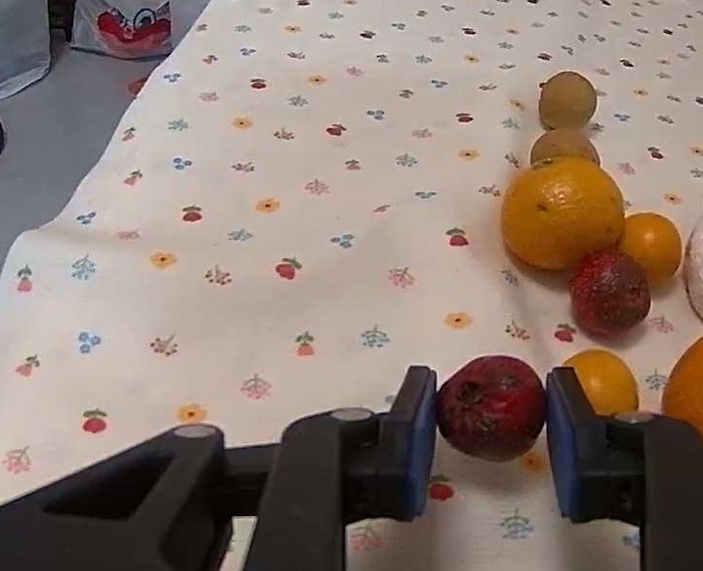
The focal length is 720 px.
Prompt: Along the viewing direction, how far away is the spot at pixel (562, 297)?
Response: ~22.8 cm

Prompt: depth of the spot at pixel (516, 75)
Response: ~32.5 cm

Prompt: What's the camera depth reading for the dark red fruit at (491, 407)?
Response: ~14.3 cm

